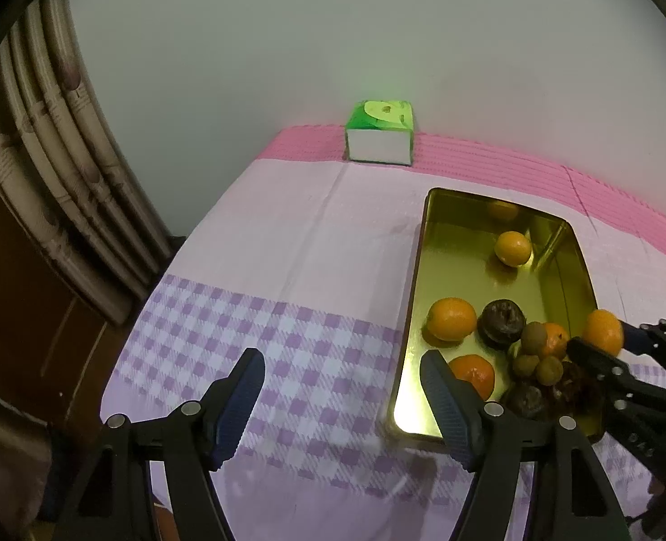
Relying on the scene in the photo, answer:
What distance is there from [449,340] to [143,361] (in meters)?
0.294

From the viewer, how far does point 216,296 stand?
10.58 inches

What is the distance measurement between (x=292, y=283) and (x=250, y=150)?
46.6 centimetres

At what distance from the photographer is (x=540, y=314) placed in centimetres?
21.5

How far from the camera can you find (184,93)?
0.488 metres

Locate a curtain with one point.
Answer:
(61,164)

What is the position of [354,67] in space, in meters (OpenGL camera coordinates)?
(0.034, 0.353, -0.388)

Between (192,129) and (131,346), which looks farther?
(192,129)

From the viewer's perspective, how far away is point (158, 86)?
475mm

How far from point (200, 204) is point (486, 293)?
83.2cm

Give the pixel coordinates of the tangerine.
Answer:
(604, 333)

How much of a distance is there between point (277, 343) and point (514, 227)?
11.00 inches

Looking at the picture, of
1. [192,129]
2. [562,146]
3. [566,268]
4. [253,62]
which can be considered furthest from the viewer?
[192,129]

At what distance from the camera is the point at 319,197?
0.349 meters

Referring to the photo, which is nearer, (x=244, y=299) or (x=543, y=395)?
(x=543, y=395)

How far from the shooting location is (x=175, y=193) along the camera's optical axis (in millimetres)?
793

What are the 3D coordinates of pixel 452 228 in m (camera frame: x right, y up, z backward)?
(0.135, 0.049, -0.292)

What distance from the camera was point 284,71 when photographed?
42.0cm

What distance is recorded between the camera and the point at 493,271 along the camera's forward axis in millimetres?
251
